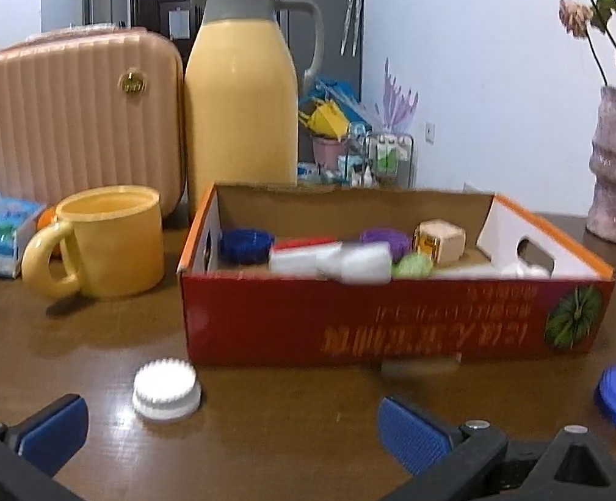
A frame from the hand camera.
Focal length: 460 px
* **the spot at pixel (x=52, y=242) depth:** 32.2 centimetres
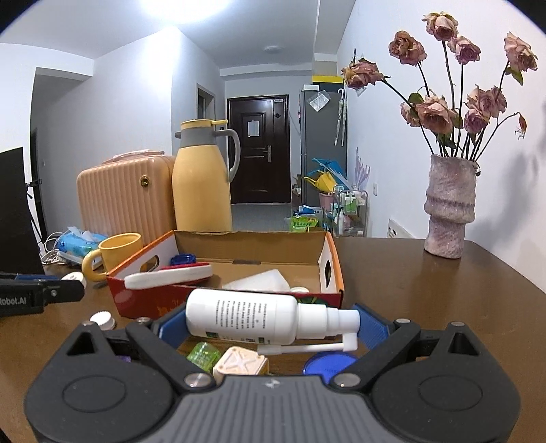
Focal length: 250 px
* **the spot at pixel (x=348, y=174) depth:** 280.2 centimetres
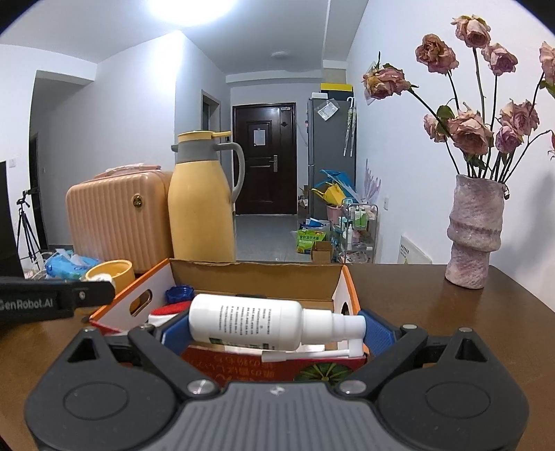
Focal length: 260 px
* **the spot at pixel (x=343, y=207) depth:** 219.3 centimetres
